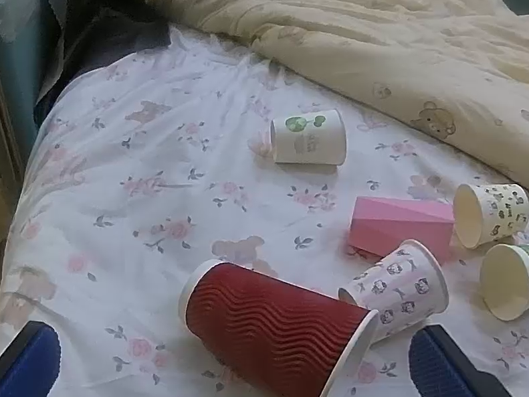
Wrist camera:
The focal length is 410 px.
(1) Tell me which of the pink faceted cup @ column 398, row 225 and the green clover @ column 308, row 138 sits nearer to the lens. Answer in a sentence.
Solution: In this photo, of the pink faceted cup @ column 398, row 225 and the green clover @ column 308, row 138, the one closer to the camera is the pink faceted cup.
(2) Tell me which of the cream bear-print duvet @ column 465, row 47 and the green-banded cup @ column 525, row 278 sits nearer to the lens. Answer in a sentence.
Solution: In this photo, of the cream bear-print duvet @ column 465, row 47 and the green-banded cup @ column 525, row 278, the one closer to the camera is the green-banded cup.
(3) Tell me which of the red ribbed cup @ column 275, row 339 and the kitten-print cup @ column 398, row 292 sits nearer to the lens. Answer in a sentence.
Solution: In this photo, of the red ribbed cup @ column 275, row 339 and the kitten-print cup @ column 398, row 292, the one closer to the camera is the red ribbed cup.
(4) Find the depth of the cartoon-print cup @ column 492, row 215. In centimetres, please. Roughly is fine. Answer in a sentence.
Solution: Along the camera's viewing axis, the cartoon-print cup @ column 492, row 215 is 35 cm out.
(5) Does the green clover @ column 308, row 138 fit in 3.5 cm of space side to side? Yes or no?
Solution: No
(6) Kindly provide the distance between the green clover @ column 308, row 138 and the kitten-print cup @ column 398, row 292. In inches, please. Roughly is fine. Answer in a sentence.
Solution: The kitten-print cup @ column 398, row 292 lies at a distance from the green clover @ column 308, row 138 of about 9 in.
